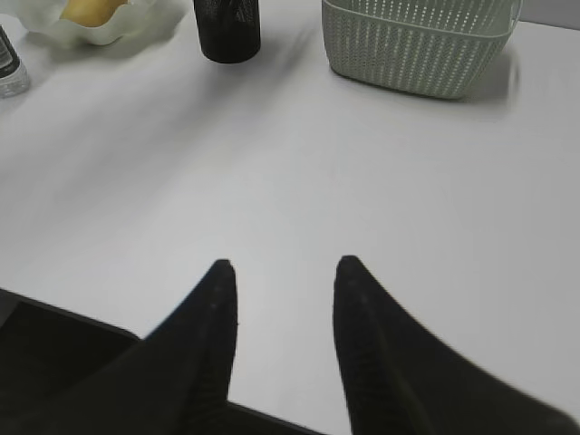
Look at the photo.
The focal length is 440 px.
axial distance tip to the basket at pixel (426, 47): 37.2 centimetres
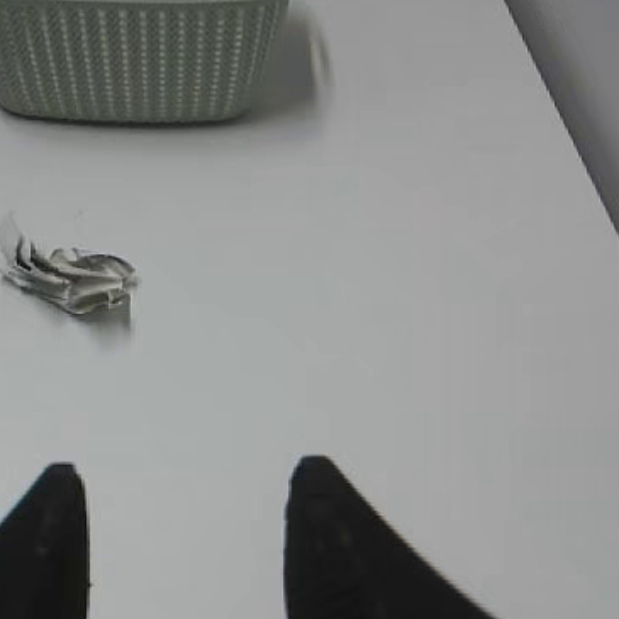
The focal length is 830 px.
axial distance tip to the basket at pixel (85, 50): 40.2 centimetres
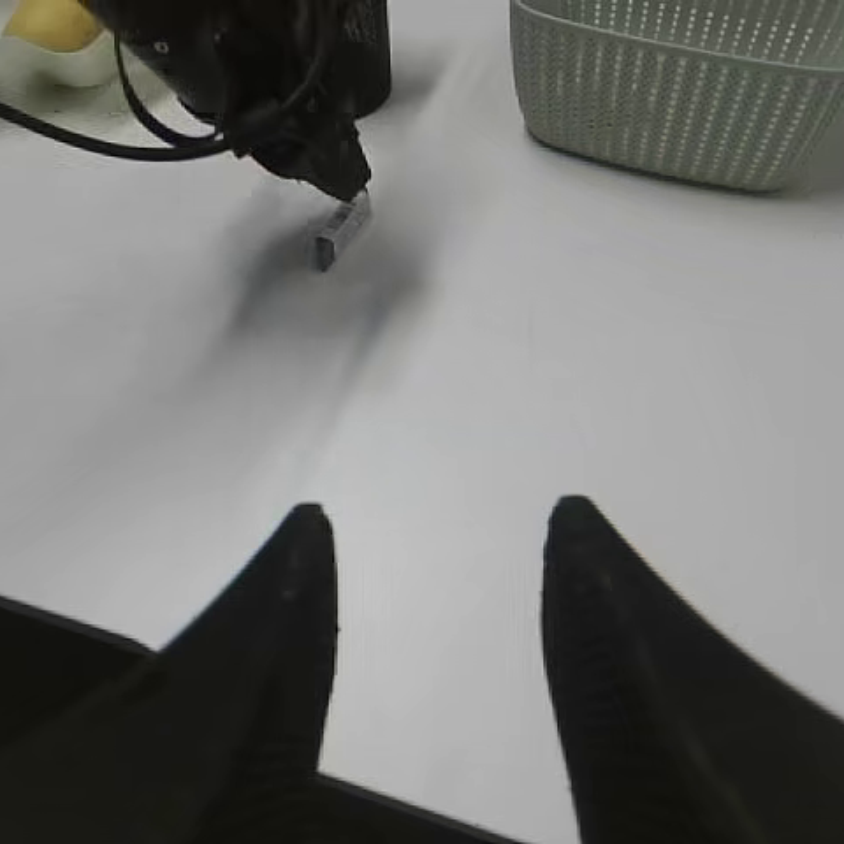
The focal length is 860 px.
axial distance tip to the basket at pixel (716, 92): 37.2 centimetres
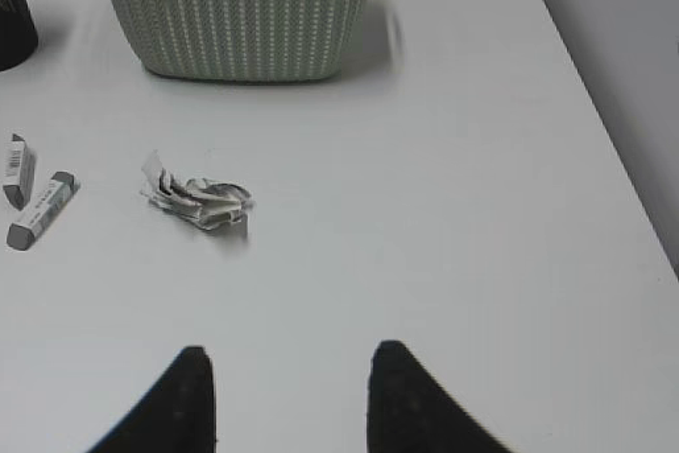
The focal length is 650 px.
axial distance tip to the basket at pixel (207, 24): 40.4 centimetres
